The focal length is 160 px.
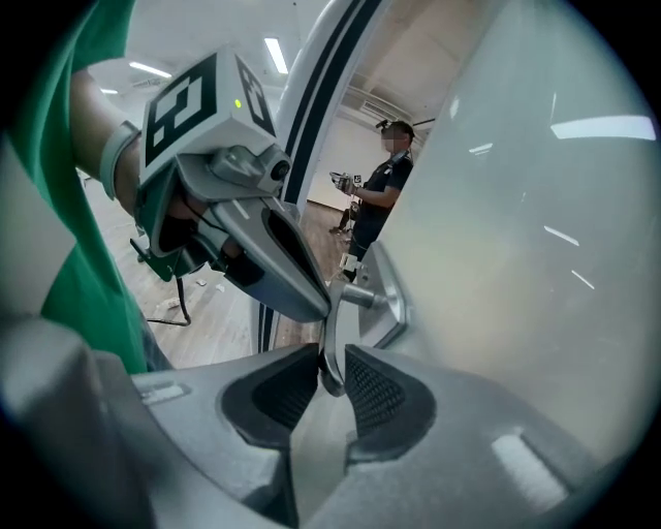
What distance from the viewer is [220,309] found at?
3.506 feet

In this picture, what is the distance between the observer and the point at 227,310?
109.0cm

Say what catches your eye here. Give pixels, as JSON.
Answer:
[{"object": "person", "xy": [377, 196]}, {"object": "lever handle", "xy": [331, 329]}]

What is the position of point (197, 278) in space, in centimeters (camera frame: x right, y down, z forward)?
(-125.8, 12.8, 120.5)

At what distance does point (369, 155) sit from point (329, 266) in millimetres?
3687

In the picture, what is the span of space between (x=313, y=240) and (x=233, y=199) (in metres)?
2.691

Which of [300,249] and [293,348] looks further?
[300,249]

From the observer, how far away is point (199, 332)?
2.821ft

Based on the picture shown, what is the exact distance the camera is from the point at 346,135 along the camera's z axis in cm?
361.1

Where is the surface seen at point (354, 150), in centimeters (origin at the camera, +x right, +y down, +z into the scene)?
(66.4, -324.8, 381.6)

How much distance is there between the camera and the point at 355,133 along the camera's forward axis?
140.57 inches

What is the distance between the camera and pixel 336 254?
8.513 feet

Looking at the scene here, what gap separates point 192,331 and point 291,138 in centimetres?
130.9

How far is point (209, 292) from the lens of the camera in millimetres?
1139

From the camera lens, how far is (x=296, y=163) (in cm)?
21.2

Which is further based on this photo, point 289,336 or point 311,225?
point 311,225

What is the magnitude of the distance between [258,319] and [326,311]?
31.6 centimetres

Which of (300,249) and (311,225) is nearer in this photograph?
(300,249)
